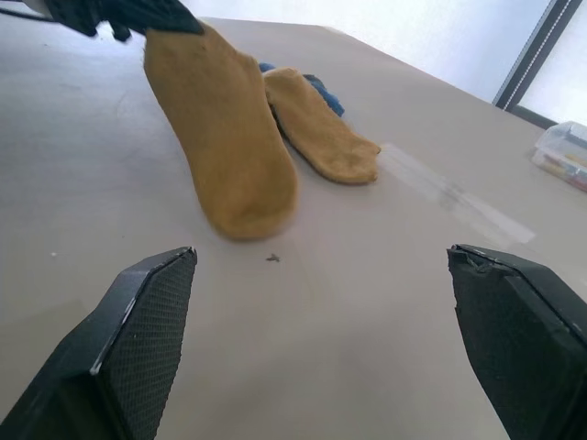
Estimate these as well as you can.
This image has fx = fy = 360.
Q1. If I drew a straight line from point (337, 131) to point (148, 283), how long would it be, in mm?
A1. roughly 328 mm

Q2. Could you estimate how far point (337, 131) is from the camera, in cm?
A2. roughly 37.3 cm

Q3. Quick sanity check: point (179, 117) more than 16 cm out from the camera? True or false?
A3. true

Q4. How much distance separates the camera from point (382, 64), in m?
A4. roughly 0.706 m

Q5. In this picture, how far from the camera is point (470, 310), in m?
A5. roughly 0.087 m

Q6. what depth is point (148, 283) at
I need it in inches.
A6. roughly 2.9 in

